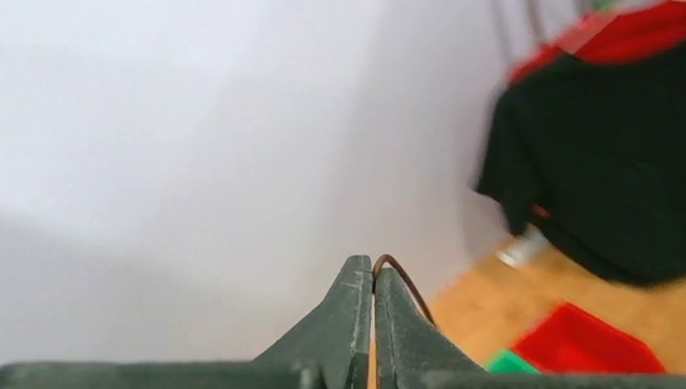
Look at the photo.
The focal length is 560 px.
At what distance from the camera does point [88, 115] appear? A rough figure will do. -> 67 centimeters
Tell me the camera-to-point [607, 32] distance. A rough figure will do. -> 75 centimeters
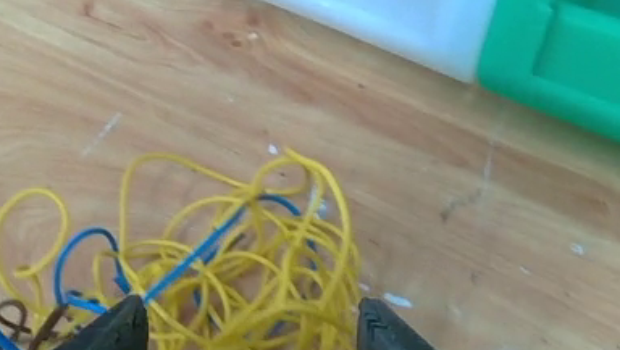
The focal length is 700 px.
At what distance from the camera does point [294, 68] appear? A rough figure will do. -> 26 centimeters
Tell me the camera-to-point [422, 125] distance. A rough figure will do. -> 24 centimeters
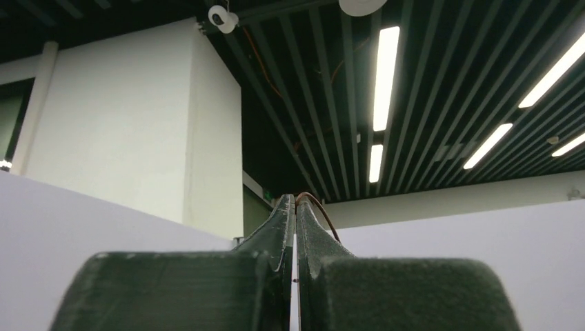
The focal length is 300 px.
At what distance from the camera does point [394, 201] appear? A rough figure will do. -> 415 centimeters
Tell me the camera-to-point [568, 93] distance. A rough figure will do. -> 232 centimeters
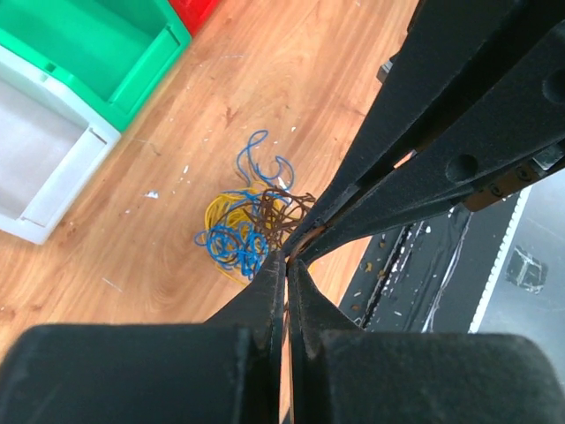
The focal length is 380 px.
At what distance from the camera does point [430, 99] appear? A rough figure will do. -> 11 centimeters
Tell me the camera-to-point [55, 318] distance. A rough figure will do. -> 35 centimeters
